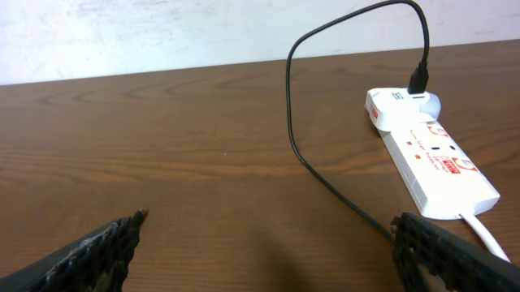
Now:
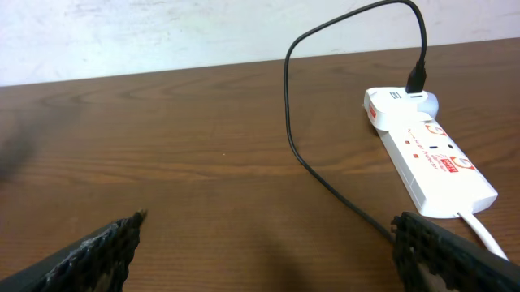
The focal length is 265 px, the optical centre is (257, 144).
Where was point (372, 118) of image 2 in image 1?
[374, 118]
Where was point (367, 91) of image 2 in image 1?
[369, 91]
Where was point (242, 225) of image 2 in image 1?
[243, 225]
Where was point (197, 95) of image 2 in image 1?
[198, 94]
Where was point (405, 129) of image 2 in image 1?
[407, 130]
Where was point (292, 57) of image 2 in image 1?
[293, 58]
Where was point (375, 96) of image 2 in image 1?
[377, 96]
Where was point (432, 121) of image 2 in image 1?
[434, 122]
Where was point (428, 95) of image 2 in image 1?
[430, 96]
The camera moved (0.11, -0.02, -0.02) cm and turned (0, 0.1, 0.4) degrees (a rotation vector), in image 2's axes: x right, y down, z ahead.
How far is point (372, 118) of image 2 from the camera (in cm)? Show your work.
Same point in image 1: (374, 118)
Lens distortion: small
With the camera's turn undone = (374, 118) rotated by (0, -0.1, -0.4) degrees = (373, 117)
Parallax in x = 373 - 372 = 1 px, too small to triangulate
Depth by eye ~ 31.3 cm
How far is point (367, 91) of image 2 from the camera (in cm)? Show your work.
Same point in image 1: (369, 91)
Lens distortion: small
With the camera's turn undone = (369, 91) rotated by (0, -0.1, -0.4) degrees = (368, 90)
Parallax in x = 368 - 367 = 1 px, too small to triangulate
Depth by eye ~ 33.3 cm
